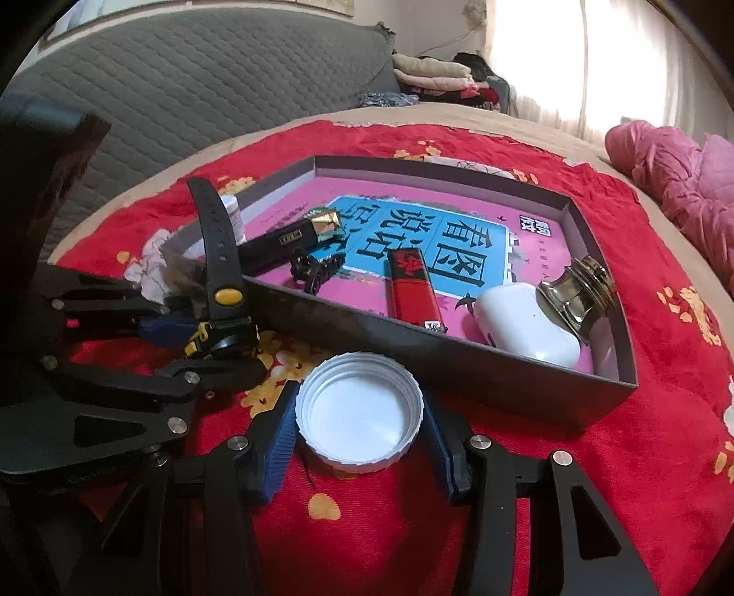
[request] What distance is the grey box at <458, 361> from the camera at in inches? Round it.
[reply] Roughly 4 in.
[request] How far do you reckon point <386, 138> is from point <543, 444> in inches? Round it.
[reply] Around 21 in, point to point.
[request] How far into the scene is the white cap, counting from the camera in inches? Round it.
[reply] Its depth is about 4 in.
